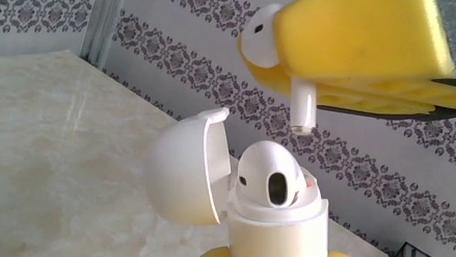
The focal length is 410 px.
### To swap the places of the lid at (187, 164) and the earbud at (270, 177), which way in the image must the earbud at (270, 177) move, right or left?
left

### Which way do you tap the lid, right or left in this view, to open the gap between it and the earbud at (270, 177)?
left

